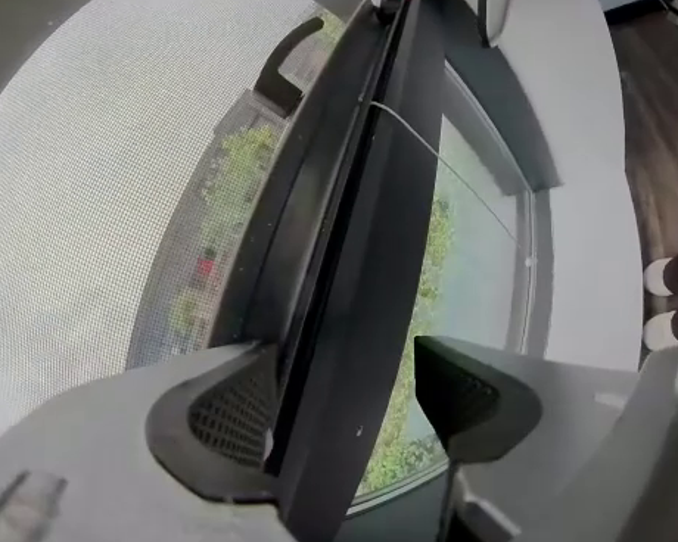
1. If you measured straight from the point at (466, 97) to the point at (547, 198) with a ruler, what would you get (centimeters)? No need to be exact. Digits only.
51
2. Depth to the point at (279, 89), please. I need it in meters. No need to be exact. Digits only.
0.14
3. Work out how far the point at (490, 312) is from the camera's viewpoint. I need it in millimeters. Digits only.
577
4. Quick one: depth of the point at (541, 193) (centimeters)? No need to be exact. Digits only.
62
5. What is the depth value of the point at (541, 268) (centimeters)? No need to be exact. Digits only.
61
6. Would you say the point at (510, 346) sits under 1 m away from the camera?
yes
